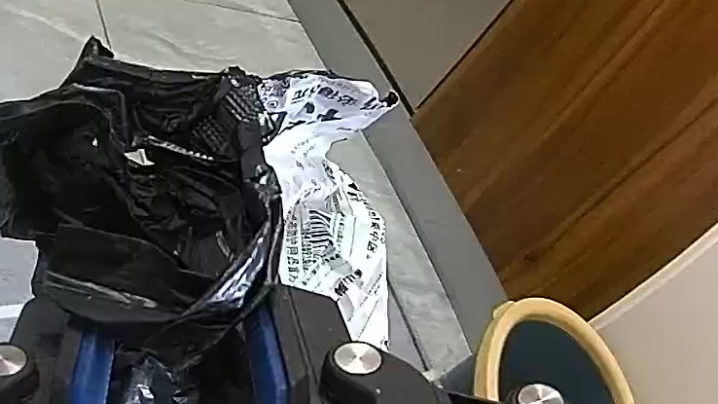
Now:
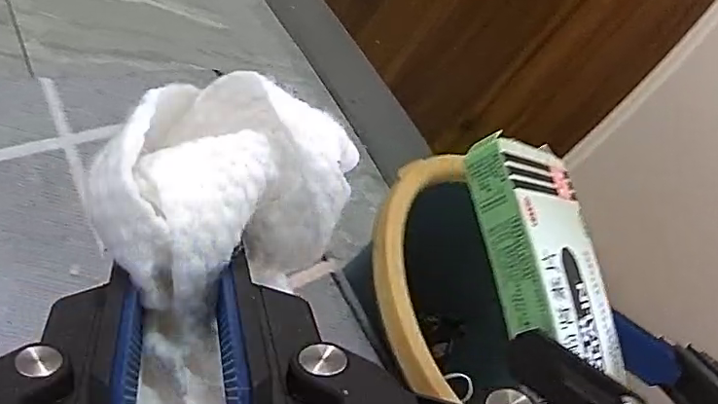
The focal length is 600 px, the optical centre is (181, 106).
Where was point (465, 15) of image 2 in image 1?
[544, 157]
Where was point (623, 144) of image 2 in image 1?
[673, 293]
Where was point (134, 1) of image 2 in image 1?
hidden
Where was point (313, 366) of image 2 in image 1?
on the gripper
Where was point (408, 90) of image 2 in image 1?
[481, 218]
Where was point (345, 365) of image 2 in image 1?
on the gripper
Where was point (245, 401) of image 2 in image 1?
on the gripper
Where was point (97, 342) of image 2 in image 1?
on the gripper
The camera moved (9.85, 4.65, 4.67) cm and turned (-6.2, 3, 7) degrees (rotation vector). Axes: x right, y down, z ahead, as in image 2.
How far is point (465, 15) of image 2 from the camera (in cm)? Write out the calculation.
In image 1: (544, 157)
Lens distortion: too large to triangulate
Depth ≈ 66.8 cm
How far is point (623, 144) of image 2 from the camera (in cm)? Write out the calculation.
In image 1: (673, 293)
Lens distortion: too large to triangulate
Depth ≈ 42.1 cm
